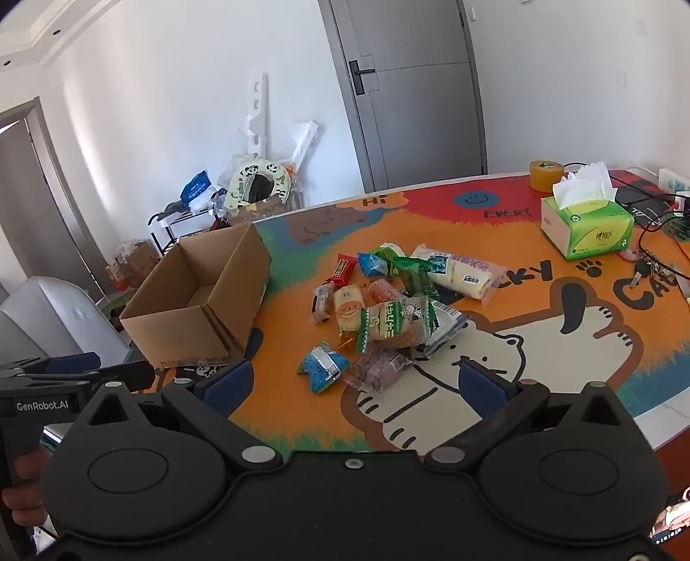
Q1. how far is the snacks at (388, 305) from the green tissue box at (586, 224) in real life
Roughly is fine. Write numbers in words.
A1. Twenty-nine centimetres

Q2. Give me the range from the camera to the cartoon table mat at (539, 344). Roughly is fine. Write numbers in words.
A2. Twenty-nine centimetres

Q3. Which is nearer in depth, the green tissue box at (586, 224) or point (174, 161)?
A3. The green tissue box at (586, 224)

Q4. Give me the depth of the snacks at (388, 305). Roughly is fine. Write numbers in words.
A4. Thirty-three centimetres

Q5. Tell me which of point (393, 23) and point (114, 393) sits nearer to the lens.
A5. Point (114, 393)

